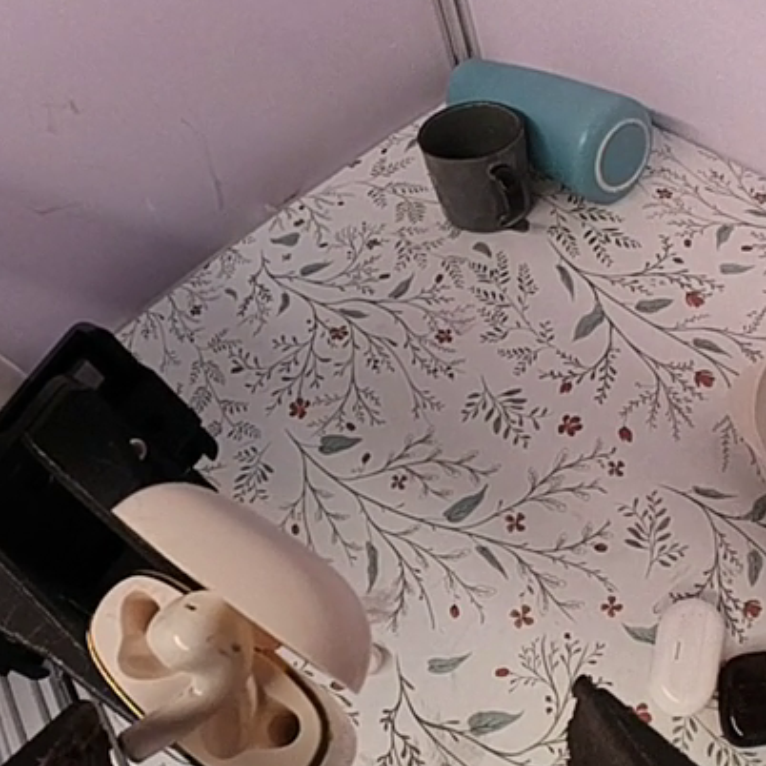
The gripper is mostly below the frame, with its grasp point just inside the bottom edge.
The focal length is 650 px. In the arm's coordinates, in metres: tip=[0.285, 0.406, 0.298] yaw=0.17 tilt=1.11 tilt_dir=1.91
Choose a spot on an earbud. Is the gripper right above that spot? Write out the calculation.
Earbud: at (199, 639)
Going straight down, the gripper lands at: (338, 735)
Gap right in the image ≈ -0.015 m
Gap up in the image ≈ 0.013 m
Image right, in the arm's axes = (cos(yaw), sin(yaw)) = (cos(0.17), sin(0.17)) = (0.986, 0.169)
Image up, in the arm's axes = (-sin(yaw), cos(yaw)) = (-0.169, 0.986)
Move = gap right * image right + gap up * image up = -0.015 * (0.986, 0.169) + 0.013 * (-0.169, 0.986) = (-0.017, 0.010) m
Target = tip + move = (0.285, 0.406) + (-0.017, 0.010) = (0.268, 0.416) m
Distance to move = sqrt((-0.017)^2 + 0.010^2) = 0.01972 m
Lined up (within 0.02 m)? 0.01972 < 0.02, so yes
